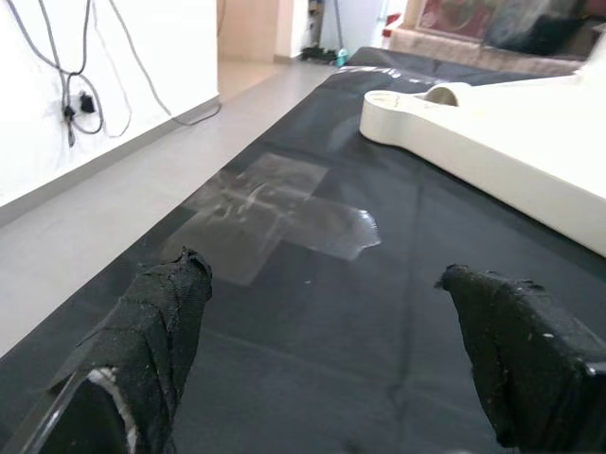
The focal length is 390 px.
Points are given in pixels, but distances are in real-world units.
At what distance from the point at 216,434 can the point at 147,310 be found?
97 millimetres

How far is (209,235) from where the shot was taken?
9.12 inches

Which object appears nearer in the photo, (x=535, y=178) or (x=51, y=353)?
(x=51, y=353)

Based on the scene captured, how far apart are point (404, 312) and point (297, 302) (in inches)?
2.21

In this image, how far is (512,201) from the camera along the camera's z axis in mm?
300

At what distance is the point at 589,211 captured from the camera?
0.867ft

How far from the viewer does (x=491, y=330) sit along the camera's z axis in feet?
0.27

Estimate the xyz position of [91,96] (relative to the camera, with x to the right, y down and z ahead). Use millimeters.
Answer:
(-742, -460, 1316)

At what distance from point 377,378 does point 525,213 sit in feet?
0.65

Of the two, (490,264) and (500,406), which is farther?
(490,264)

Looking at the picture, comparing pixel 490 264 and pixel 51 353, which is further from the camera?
pixel 490 264

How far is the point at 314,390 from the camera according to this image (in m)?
0.16

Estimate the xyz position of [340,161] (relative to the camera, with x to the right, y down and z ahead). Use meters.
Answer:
(0.025, -0.061, 0.335)

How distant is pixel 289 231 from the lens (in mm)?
247

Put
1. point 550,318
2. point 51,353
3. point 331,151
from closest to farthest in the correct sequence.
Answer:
point 550,318
point 51,353
point 331,151

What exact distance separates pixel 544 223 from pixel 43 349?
31.5cm

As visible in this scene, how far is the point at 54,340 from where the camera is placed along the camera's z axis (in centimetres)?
16.6

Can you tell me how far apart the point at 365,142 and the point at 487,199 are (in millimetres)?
121

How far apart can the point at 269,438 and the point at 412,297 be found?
0.351 ft

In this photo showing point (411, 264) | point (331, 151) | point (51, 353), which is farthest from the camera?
point (331, 151)

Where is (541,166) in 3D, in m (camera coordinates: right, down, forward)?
(0.163, -0.047, 0.279)

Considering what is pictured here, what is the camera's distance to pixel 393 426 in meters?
0.16

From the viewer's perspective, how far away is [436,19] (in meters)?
1.00
